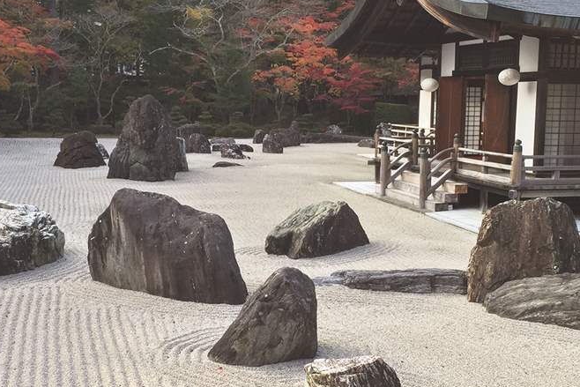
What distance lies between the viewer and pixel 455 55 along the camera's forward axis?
13.3m

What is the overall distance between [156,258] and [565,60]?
7725 mm

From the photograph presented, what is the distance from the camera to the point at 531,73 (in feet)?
35.4

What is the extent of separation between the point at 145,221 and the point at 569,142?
7.79 meters

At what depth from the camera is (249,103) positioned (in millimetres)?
31029

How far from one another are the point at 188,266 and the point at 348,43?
9.49 metres

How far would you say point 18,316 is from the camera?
560cm

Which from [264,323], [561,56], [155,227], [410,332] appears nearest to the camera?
[264,323]

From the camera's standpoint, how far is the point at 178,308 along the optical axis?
5877 millimetres

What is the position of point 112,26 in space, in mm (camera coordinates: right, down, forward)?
(-7454, -7038, 28830)

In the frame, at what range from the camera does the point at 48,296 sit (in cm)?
622

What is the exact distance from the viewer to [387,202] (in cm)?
1249

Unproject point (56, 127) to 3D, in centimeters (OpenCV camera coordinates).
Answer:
(-969, -275, 2863)

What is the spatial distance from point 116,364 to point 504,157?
7.91 metres

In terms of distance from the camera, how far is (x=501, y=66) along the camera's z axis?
11.8m

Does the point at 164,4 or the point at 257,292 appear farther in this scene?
the point at 164,4

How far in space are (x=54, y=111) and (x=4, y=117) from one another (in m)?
1.94

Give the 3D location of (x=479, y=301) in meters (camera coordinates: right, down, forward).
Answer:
(1.75, 0.99, 6.24)

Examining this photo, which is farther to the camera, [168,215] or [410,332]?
[168,215]

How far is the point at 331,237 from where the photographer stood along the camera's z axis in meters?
8.41

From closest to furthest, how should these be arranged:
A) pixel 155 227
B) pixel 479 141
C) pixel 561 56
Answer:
1. pixel 155 227
2. pixel 561 56
3. pixel 479 141

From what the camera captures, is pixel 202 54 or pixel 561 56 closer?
pixel 561 56

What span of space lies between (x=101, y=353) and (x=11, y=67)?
23605 mm
